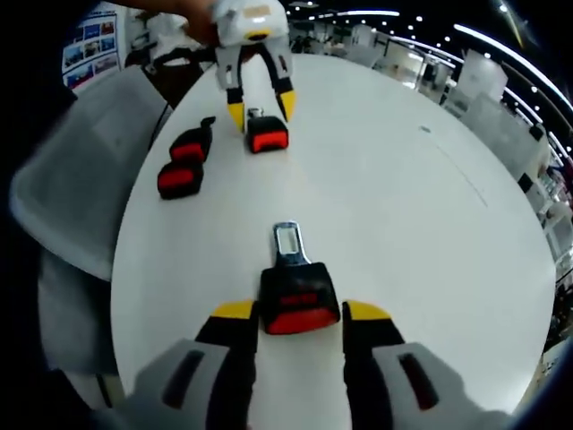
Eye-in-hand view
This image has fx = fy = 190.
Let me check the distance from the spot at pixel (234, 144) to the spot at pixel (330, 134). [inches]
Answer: They're about 5.9 in apart.
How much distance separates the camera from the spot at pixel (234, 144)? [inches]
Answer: Estimated at 9.7 in.
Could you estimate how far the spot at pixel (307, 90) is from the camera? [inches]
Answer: 16.5 in from the camera.
